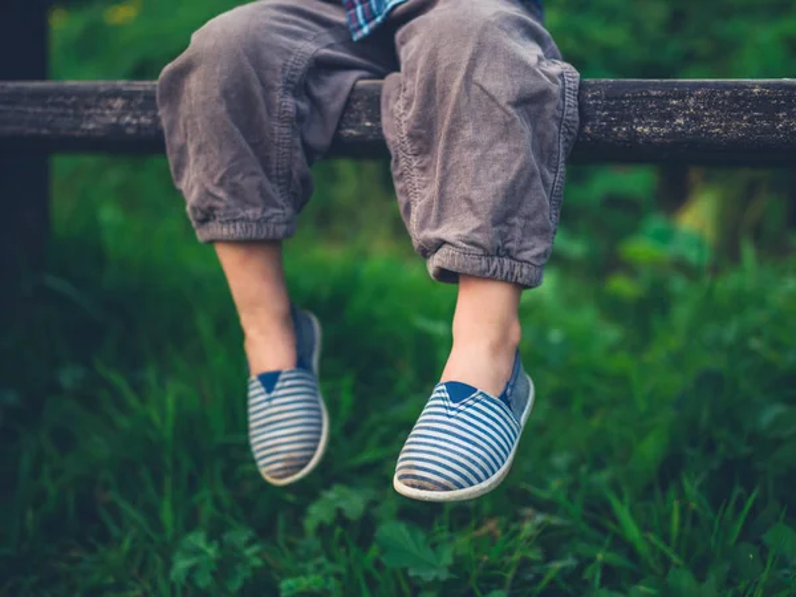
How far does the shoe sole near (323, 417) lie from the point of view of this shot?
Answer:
The shoe sole near (323, 417) is at a depth of 94 centimeters.
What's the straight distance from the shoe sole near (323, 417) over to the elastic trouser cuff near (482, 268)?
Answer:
Going straight from the shoe sole near (323, 417) to the elastic trouser cuff near (482, 268) covers 19 centimeters.
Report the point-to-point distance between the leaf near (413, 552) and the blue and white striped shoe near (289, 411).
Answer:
Measured point to point, the leaf near (413, 552) and the blue and white striped shoe near (289, 411) are 14 centimeters apart.
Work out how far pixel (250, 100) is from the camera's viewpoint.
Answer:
Looking through the camera, pixel (250, 100) is about 89 centimeters away.
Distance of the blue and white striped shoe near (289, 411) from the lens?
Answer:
The distance between the lens and the blue and white striped shoe near (289, 411) is 92 centimeters.
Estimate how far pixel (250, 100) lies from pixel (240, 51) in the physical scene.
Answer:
The distance separating pixel (240, 51) and pixel (250, 100) is roughly 4 centimeters.
